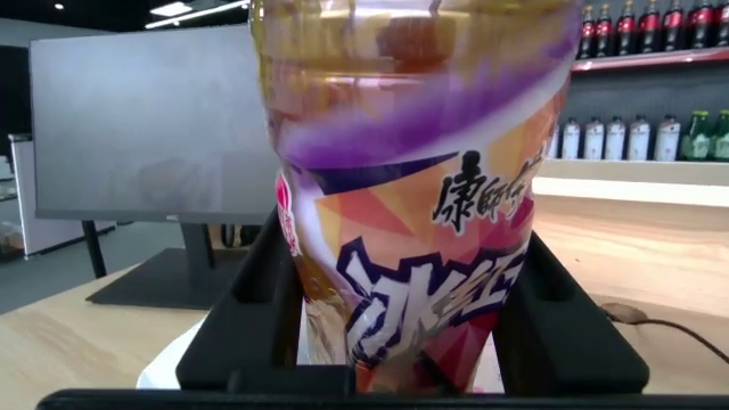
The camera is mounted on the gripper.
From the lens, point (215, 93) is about 52 cm away.
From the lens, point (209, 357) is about 7 cm away.
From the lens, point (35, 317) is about 50 cm away.
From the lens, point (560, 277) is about 9 cm away.
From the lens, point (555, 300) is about 8 cm away.
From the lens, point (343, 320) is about 8 cm away.
